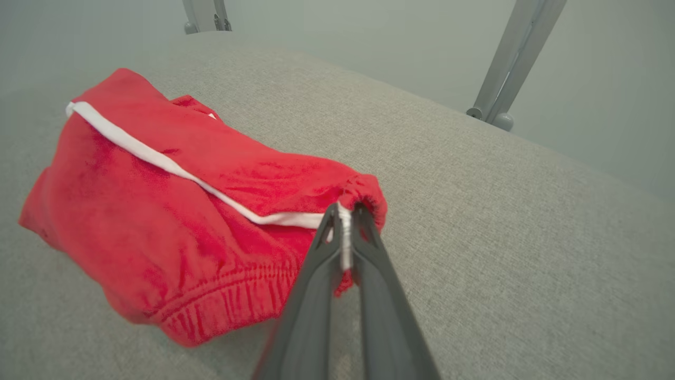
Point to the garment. (174, 221)
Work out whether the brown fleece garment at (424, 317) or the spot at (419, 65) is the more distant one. Not visible.
